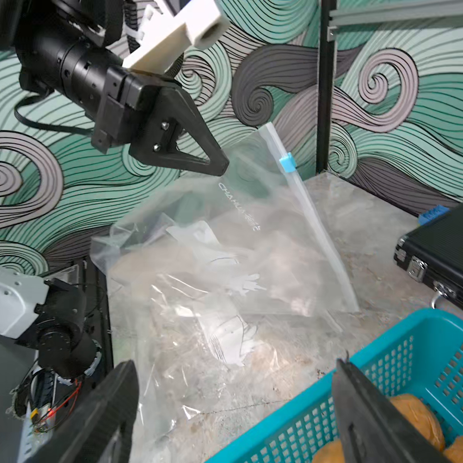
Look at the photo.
<question>how much left or right till im lined up with the basket at [434, 359]</question>
<answer>In the left-right direction, the basket at [434, 359] is displaced from the claw by 25.4 centimetres to the right.</answer>
<question>Along the line the hand is pointing, how far ahead of the fingertips does the basket at [434, 359] lie?</question>
<answer>The fingertips would come level with the basket at [434, 359] after a forward move of 17.1 centimetres.</answer>
